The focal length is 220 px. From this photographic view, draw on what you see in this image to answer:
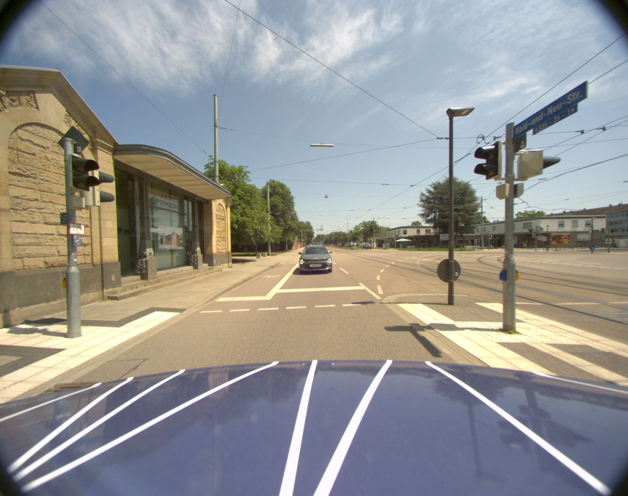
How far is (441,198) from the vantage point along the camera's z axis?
55668 mm

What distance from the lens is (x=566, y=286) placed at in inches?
307

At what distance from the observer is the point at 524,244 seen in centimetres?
5404

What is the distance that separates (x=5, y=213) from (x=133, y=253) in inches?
142

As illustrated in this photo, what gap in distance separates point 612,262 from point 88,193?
2721 centimetres

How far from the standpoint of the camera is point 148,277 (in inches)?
303

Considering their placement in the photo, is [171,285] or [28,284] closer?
[28,284]

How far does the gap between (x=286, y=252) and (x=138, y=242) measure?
3375 centimetres

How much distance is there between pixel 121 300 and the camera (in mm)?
6215

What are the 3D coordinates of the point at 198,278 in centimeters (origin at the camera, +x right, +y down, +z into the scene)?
(-542, 128, 1020)

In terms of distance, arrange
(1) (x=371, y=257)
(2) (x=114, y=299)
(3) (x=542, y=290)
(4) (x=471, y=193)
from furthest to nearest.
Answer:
(4) (x=471, y=193)
(1) (x=371, y=257)
(3) (x=542, y=290)
(2) (x=114, y=299)

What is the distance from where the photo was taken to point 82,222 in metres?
5.56

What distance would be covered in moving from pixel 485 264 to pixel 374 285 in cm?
1117

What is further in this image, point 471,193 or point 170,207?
point 471,193

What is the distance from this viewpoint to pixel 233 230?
740 inches

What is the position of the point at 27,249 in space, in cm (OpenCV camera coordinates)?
(-587, -2, 451)

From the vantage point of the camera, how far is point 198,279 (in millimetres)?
10359

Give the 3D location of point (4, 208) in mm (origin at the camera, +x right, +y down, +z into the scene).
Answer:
(-5876, -801, 4178)

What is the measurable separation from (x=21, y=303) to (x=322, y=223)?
186ft

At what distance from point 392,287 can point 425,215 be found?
57139mm

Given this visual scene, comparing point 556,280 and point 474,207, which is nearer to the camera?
point 556,280

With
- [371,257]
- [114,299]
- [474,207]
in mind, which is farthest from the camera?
[474,207]

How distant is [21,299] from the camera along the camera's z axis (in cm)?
434
